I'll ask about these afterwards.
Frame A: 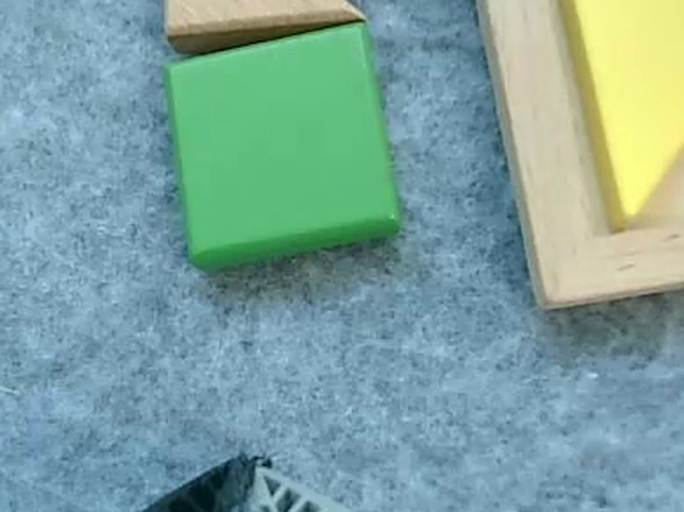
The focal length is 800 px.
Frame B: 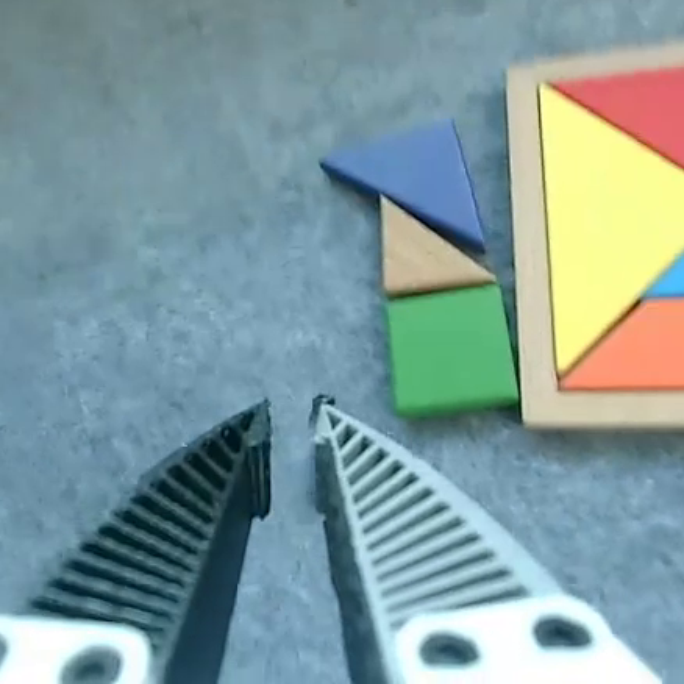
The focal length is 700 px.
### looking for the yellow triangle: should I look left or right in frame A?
right

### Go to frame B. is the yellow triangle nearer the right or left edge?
right

